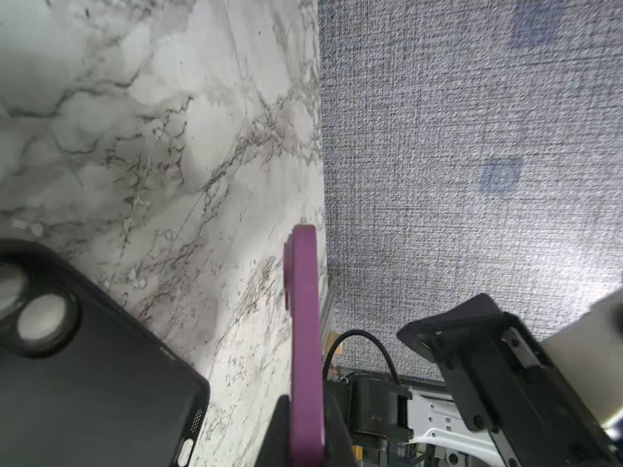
Input: Camera distance of the spot at pixel 582,232? Roughly is fine.
Output: Around 59 cm
Input: What's the length of the vector from the spot at pixel 274,311 to the spot at pixel 501,208? Roughly is fine.
Output: Around 52 cm
Input: camera to the spot at pixel 100,75 distance pls
Roughly is fine.
Output: Around 12 cm
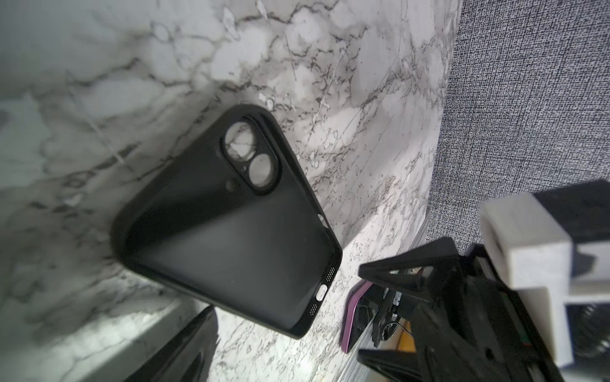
Input: Camera distance of the spot at pixel 258,177? Roughly is fine.
Output: Around 11 cm
Input: What's the length of the vector from the spot at pixel 440,354 to the spot at pixel 275,159? Roughly is fine.
Output: Around 10 cm
Input: camera to the spot at pixel 521,182 distance pls
Roughly is fine.
Output: Around 50 cm
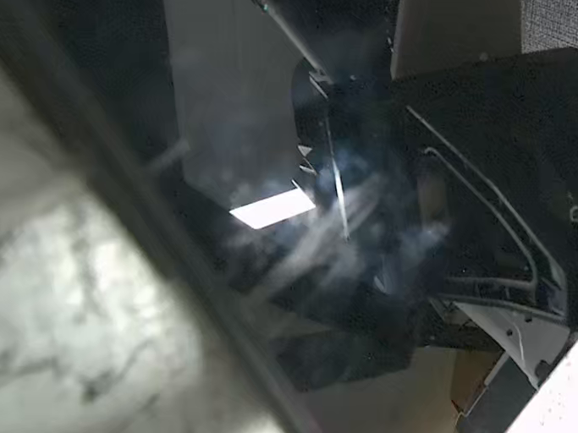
Input: Camera distance of the spot at pixel 68,125? Roughly is fine.
Output: Around 5 cm
Input: What's the length of the vector from the spot at pixel 40,422 to the spot at pixel 68,125? Roughly is fine.
Output: Around 3 cm
Input: camera to the spot at pixel 555,334 distance pls
Roughly is fine.
Output: Around 11 cm
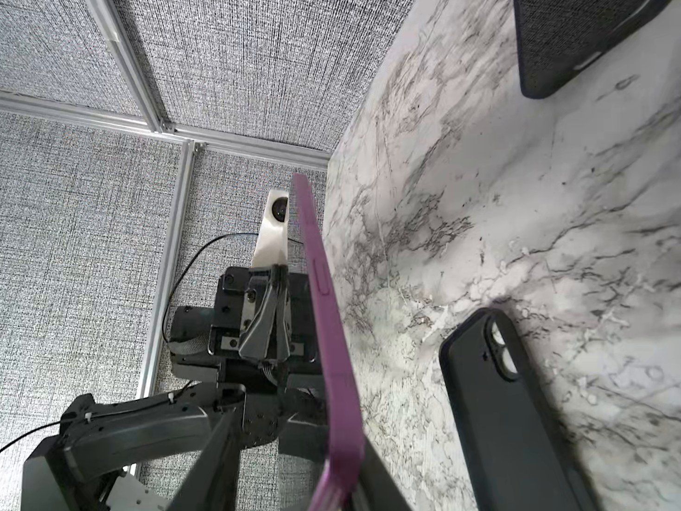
Input: Camera distance of the spot at pixel 550,466? Roughly is fine.
Output: Around 19 cm
Input: What's the length of the vector from the spot at pixel 96,503 to the spot at pixel 550,466? Roughly is fine.
Output: Around 43 cm
Input: camera to the spot at pixel 96,503 distance pls
Roughly is fine.
Output: Around 31 cm
